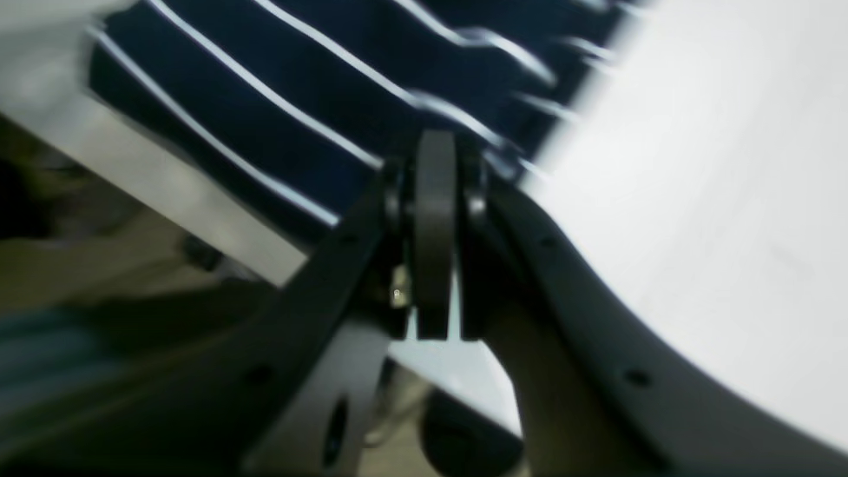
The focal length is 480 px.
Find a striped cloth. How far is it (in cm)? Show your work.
Pixel: (360, 19)
Endpoints: (90, 69), (591, 69)
Span in pixels = 591 − 90 = 501 px
True span ≈ 25.4 cm
Depth = focal length × true span ÷ span in pixels = 480 × 25.4 ÷ 501 = 24.3 cm
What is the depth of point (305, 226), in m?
0.228
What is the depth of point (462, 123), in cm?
22.1
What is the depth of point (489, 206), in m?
0.093
